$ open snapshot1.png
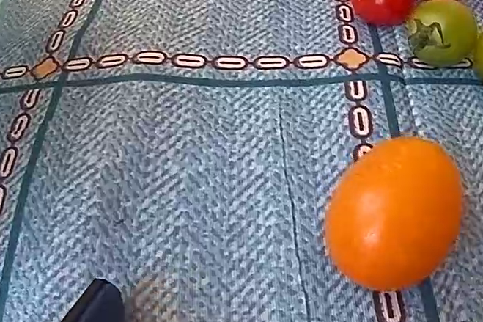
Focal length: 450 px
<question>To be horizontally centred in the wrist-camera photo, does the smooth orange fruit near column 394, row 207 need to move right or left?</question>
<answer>left</answer>
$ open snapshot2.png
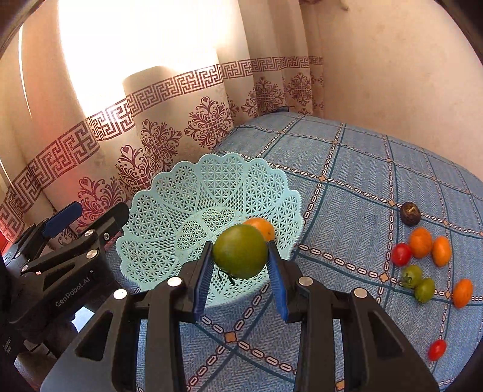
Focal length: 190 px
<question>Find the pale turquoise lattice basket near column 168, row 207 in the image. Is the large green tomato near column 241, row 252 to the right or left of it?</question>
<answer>right</answer>
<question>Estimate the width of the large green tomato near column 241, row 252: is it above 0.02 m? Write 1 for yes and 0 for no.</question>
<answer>1</answer>
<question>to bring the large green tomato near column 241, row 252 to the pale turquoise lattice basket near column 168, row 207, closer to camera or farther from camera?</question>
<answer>farther</answer>
